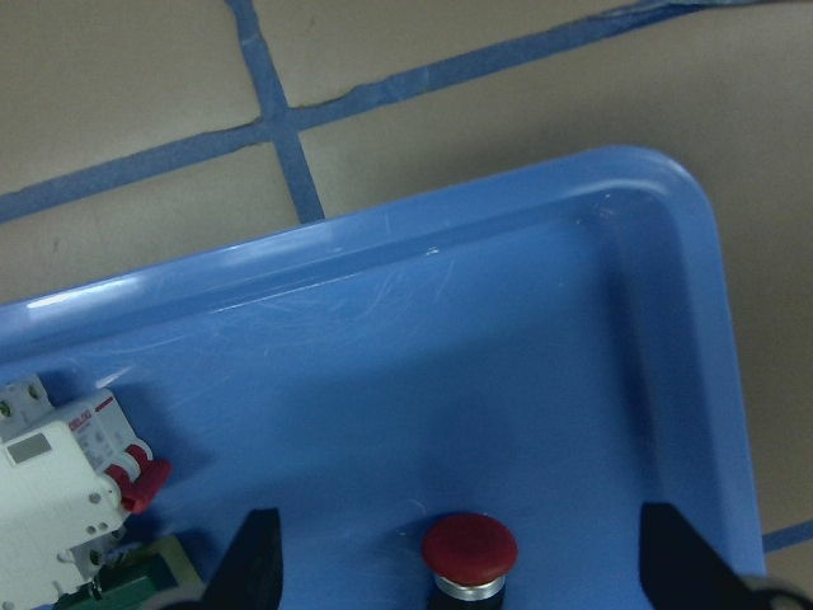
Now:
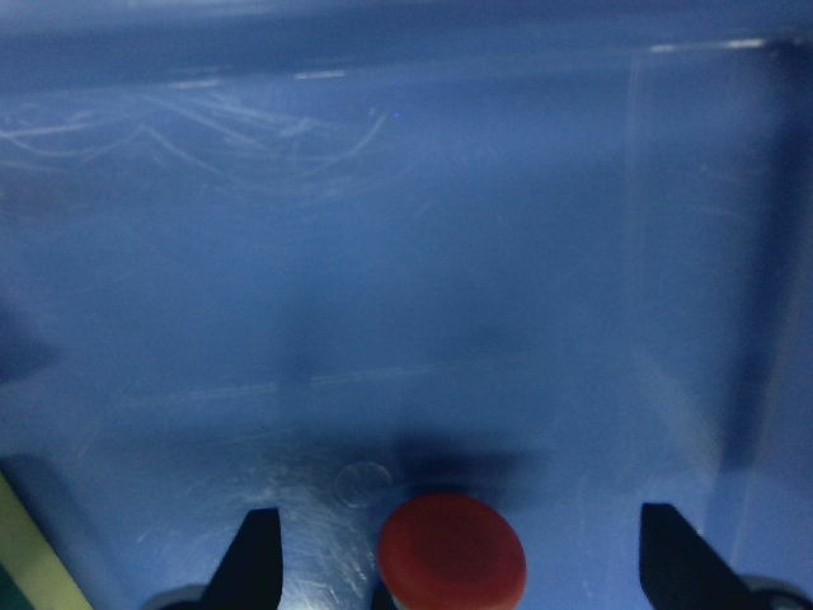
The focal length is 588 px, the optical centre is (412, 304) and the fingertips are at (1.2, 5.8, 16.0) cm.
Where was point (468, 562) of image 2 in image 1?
[472, 547]
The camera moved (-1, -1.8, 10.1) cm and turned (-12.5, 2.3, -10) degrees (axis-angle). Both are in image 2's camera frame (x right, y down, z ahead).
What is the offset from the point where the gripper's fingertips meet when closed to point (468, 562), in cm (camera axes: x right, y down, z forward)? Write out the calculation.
Same point in image 1: (472, 547)
Lens distortion: small
With the camera's turn undone = (472, 547) rotated by (12.5, -2.3, 10) degrees = (416, 412)
Parallax in y = 412 - 562 = -150 px
Pixels from centre = 412 - 304 = 108 px
Depth = (focal length · move down - pixels from centre · move ahead) / parallax = (588 · (-1.8) - 108 · 10.1) / (-150) = (-1058.4 - 1090.8) / (-150) = -2149.2 / (-150) = 14.3 cm
Right of the camera = (x - centre x) · depth / focal length = (468 - 412) · 14.3 / 588 = 1.4 cm
Down from the camera = (y - centre y) · depth / focal length = (562 - 304) · 14.3 / 588 = 6.3 cm
From the fingertips = (right, down, depth) - fingertips = (1.4, 6.3, 14.3) - (1.2, 5.8, 16.0) = (0.2, 0.5, -1.7) cm
Between the fingers? yes
